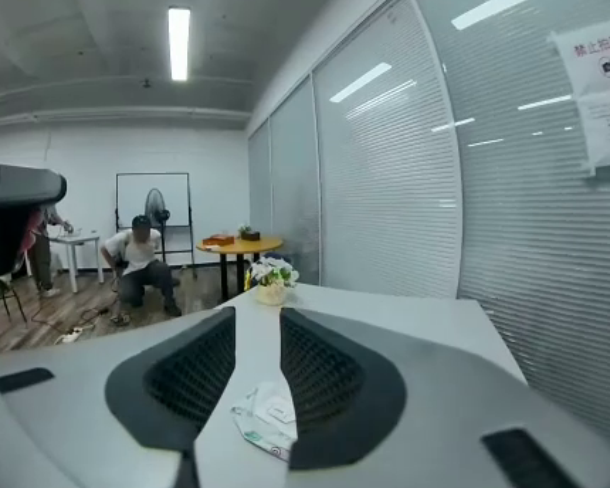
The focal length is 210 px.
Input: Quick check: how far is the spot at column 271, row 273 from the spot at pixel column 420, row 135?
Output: 101 cm
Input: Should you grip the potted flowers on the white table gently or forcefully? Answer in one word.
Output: Gently
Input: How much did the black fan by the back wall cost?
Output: Can't tell from the photo.
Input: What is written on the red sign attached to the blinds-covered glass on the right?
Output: The sign on the glass at the right is white, not red, and its visible text begins with the Chinese characters 禁止, meaning 'prohibited'.
